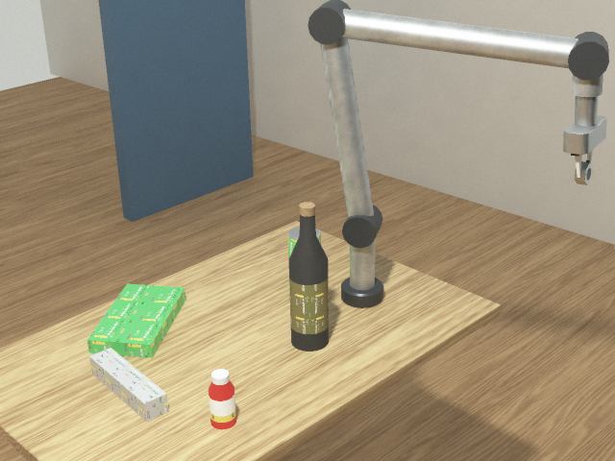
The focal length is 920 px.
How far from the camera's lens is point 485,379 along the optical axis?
3.114 metres

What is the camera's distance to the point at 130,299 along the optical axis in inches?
77.24

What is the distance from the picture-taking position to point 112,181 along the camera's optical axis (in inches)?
188.13

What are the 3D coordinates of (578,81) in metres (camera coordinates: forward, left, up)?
(1.671, -0.492, 0.272)

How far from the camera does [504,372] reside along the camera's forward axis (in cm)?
315.3

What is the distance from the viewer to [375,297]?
196.5 cm

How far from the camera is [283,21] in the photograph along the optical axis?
4919mm

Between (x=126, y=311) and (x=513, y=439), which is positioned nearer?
(x=126, y=311)

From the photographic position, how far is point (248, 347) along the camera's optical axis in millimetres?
1841

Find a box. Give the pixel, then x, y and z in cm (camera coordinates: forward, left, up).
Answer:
(129, 384), at (166.2, 32.3, -27.9)

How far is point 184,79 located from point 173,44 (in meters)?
0.180

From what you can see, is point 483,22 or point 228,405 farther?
point 483,22

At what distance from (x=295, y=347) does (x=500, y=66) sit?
8.613 feet

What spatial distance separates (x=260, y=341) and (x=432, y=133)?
9.225 feet

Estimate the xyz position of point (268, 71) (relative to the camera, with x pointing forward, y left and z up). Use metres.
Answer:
(5.126, 0.217, 0.888)

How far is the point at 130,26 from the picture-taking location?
3994 mm

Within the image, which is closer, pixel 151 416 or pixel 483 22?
pixel 151 416

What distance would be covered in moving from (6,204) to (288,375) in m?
3.176
